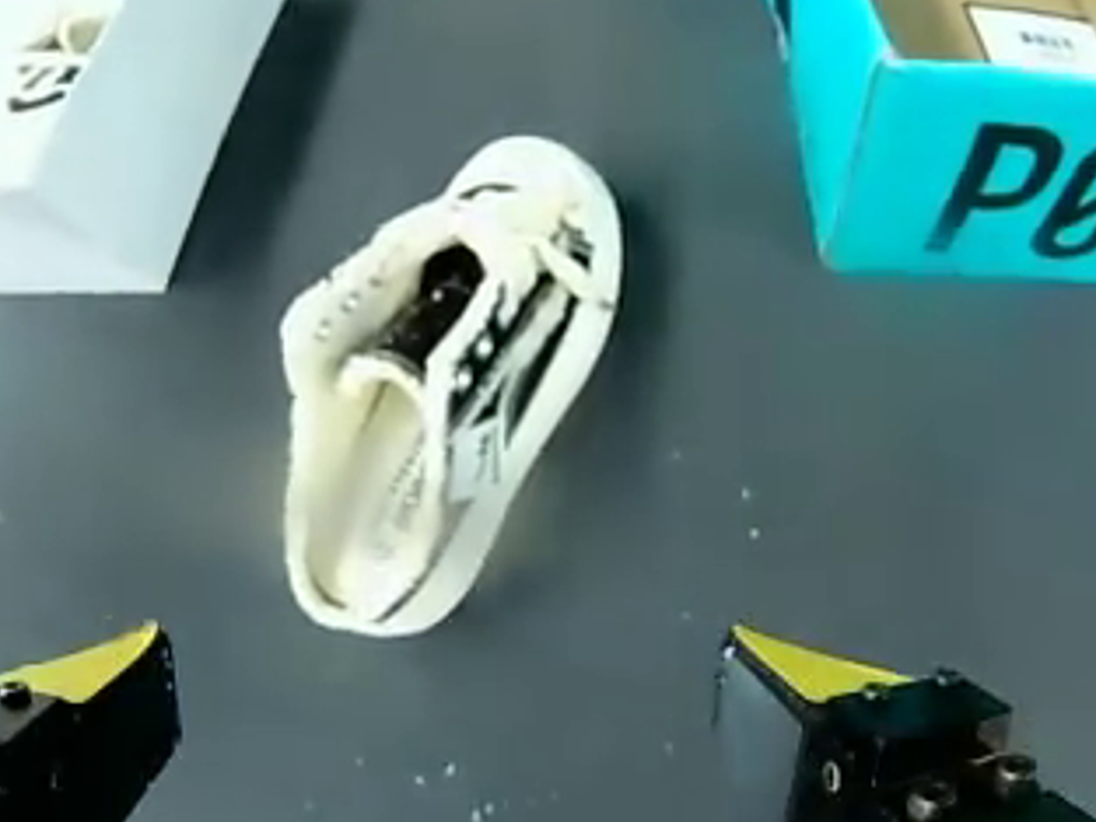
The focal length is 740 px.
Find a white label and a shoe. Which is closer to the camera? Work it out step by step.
White label: pixel (1020, 36), depth ≈ 34.6 cm
Shoe: pixel (442, 344), depth ≈ 27.9 cm
Compare the depths: 27.9 < 34.6
Closer: shoe
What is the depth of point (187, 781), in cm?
34.7
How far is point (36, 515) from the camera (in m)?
0.441
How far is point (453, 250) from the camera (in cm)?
34.1
